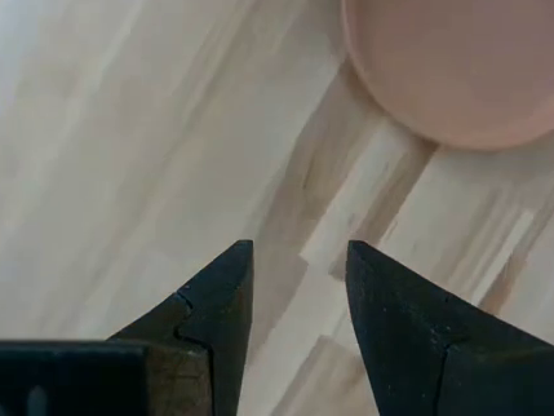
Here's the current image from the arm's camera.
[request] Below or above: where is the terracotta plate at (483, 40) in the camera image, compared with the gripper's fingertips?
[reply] above
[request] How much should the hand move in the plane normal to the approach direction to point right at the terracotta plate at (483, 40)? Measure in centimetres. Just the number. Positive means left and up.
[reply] (-14.0, 5.2)
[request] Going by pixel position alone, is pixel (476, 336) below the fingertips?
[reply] yes
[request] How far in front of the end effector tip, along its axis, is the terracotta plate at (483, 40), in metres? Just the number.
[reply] 0.211
